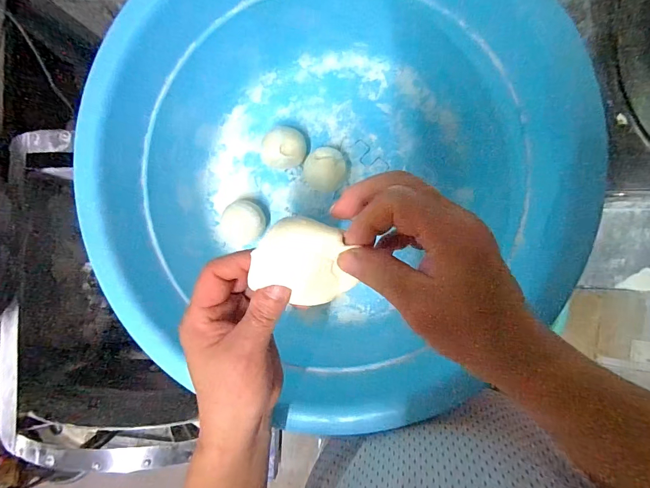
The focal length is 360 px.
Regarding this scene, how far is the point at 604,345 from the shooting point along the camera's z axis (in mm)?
1374

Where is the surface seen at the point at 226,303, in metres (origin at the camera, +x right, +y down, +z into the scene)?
(-0.073, 0.044, 0.264)

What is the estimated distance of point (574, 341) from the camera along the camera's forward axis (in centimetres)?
136.8

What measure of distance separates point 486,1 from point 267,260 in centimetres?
32.2

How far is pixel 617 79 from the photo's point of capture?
1.490ft

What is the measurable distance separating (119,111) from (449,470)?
0.468 meters

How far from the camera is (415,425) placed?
0.342m

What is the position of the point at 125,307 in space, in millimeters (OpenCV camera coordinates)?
(-217, 69, 390)

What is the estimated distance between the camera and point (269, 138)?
473 mm

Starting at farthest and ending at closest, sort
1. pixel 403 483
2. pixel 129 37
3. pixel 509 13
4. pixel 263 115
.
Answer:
1. pixel 263 115
2. pixel 129 37
3. pixel 509 13
4. pixel 403 483

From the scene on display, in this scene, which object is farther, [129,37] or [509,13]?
[129,37]

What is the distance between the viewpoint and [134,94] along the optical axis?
399 mm

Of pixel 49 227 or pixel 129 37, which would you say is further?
pixel 49 227

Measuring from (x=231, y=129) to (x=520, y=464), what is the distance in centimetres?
51.0

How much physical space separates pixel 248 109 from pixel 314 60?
11.5 cm

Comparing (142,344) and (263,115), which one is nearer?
(142,344)

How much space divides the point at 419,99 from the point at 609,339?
4.655 ft

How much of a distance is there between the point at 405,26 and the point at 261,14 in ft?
0.560

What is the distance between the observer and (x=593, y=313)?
4.397 feet

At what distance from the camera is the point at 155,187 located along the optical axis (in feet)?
1.462

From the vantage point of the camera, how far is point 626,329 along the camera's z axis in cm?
137.4

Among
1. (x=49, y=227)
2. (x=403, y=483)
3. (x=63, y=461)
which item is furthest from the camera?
(x=49, y=227)

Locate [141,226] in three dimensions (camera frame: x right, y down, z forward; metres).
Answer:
(-0.216, -0.020, 0.422)
